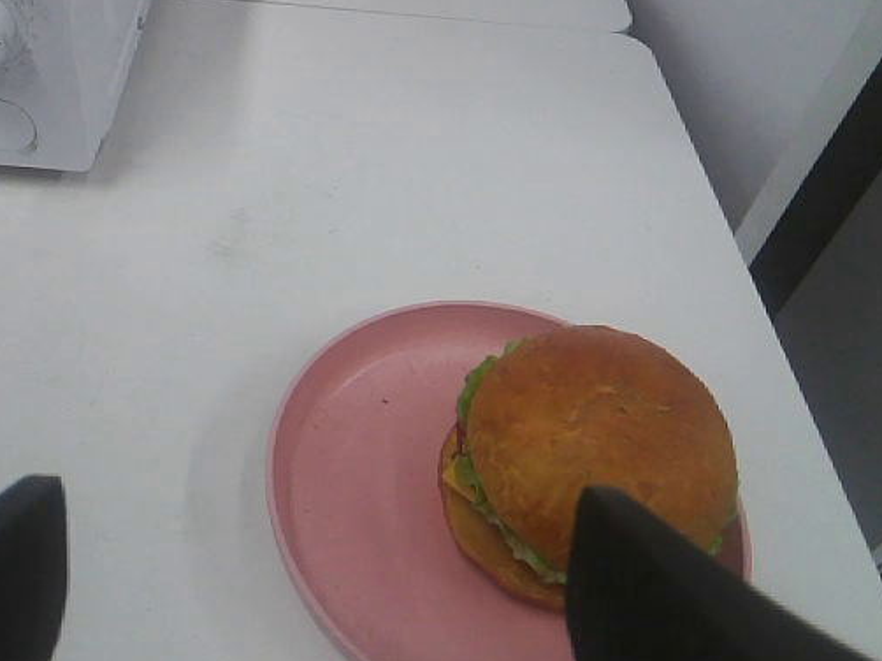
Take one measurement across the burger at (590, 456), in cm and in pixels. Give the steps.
Real span ≈ 11.1 cm
Endpoints: (445, 511), (718, 408)
Span in pixels = √((718 - 445)² + (511 - 408)²) = 292 px
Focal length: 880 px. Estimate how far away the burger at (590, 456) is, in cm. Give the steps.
Depth = focal length × real span / span in pixels = 880 × 11.1 / 292 = 33.5 cm
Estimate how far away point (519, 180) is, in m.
0.56
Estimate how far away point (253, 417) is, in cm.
42.2
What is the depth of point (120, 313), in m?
0.46
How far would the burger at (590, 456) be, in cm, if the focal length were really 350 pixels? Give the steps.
Depth = focal length × real span / span in pixels = 350 × 11.1 / 292 = 13.3 cm
